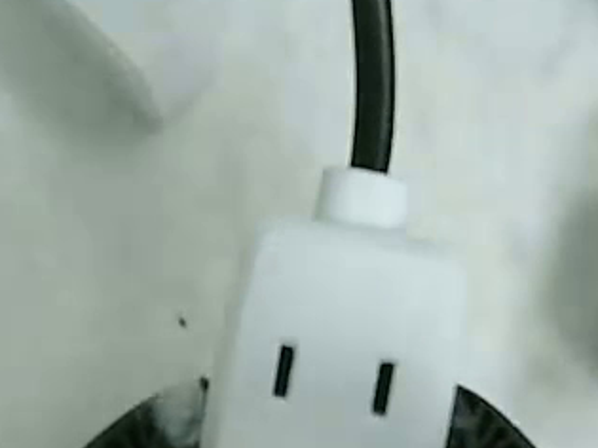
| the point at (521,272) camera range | 8 in. |
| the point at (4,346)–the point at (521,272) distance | 5 in. |
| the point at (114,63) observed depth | 8 in. |
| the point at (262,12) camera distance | 8 in. |
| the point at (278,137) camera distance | 8 in. |
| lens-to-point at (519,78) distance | 8 in. |
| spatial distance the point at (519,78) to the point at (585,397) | 3 in. |
